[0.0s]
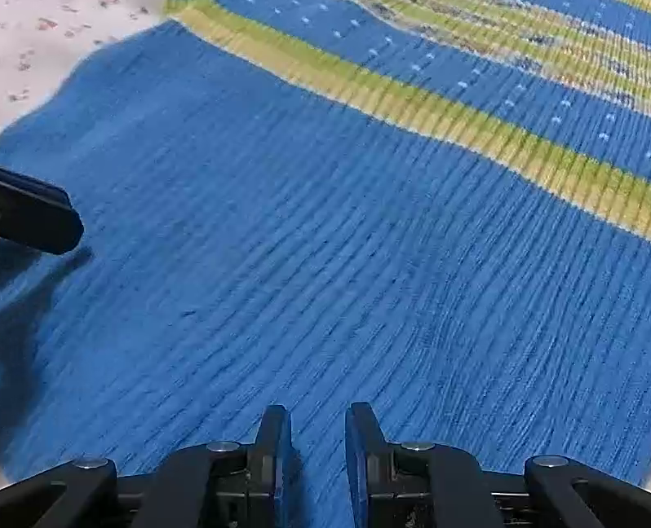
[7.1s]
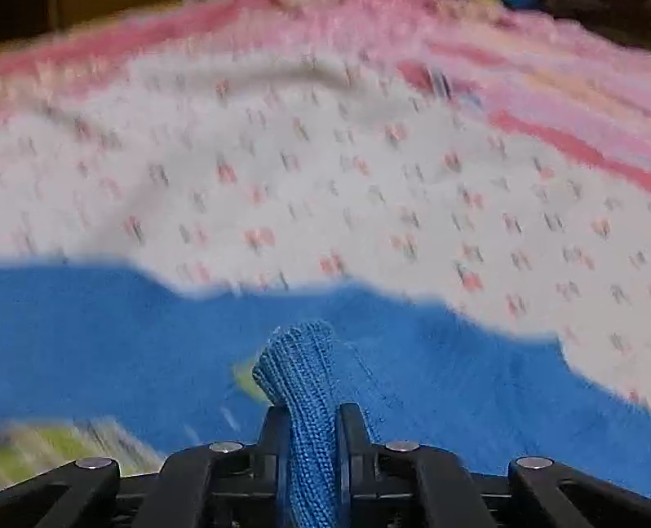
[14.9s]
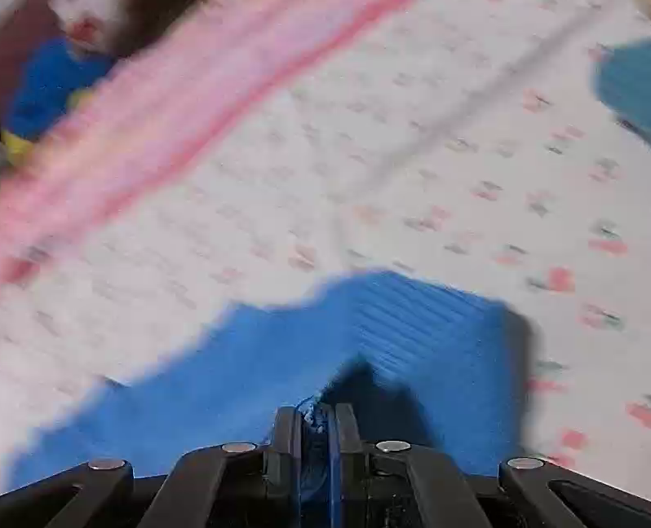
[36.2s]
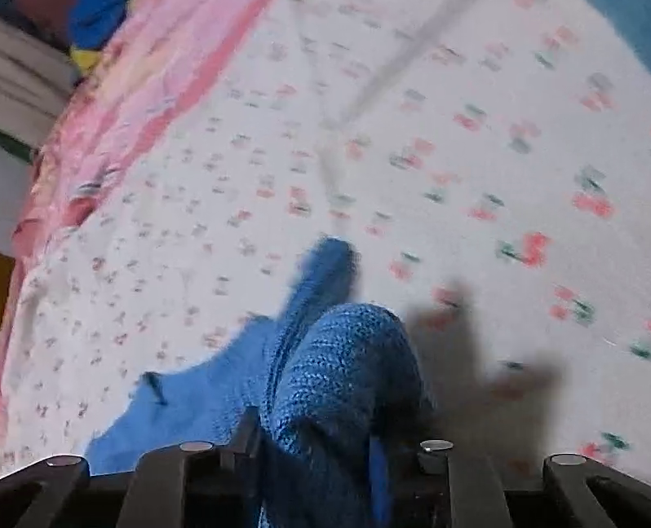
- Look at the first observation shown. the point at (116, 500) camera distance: 0.083 m
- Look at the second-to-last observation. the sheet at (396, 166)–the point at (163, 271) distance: 0.198 m
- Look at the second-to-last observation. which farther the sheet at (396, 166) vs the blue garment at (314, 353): the sheet
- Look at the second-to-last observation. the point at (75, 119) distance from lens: 1.074 m
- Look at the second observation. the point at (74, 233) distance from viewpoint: 0.284 m
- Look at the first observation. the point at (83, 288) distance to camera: 0.220 m
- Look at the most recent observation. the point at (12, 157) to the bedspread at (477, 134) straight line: 2.581 m
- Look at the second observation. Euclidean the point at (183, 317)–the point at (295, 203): 0.127 m
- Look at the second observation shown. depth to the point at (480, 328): 0.248 m
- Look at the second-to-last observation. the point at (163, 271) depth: 0.443 m
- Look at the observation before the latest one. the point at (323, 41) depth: 0.538 m
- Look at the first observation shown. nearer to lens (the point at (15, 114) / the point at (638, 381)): the point at (638, 381)
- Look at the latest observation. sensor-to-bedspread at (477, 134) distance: 0.236 m
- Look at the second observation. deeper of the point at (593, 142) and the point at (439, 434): the point at (593, 142)
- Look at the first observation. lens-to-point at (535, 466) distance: 0.088 m
